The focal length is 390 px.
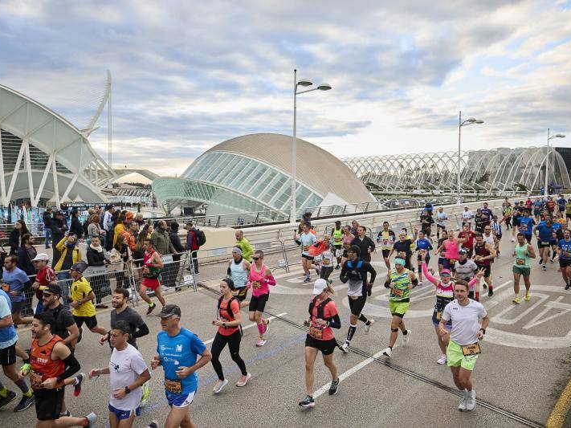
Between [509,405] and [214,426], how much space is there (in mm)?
3675

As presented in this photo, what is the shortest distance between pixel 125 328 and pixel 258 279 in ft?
11.7

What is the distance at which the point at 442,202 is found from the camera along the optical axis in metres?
38.9

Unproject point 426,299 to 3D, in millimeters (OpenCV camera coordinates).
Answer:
(3547, 2136, 9924)

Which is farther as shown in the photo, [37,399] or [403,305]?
[403,305]

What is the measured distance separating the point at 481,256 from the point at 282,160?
24.7m

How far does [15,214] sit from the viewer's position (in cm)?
2230

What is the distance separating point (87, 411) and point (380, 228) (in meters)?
18.2

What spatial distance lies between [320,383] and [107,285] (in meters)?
6.01

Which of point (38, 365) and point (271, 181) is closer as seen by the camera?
point (38, 365)

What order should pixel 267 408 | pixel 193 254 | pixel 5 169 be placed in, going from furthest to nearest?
pixel 5 169 → pixel 193 254 → pixel 267 408

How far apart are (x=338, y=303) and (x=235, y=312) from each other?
4566mm

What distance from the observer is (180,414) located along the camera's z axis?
12.5 ft

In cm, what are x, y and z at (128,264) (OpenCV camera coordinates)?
(-376, 121, 946)

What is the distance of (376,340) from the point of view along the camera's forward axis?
715 centimetres

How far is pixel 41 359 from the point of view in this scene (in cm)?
388

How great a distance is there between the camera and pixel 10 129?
3940 cm

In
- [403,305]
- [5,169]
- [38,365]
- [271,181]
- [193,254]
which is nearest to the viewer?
[38,365]

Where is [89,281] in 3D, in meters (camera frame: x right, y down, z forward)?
(-4.39, 1.51, 8.83)

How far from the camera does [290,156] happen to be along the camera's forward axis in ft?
112

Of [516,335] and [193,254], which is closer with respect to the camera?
[516,335]

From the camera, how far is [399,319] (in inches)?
251

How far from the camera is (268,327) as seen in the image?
7.85 m
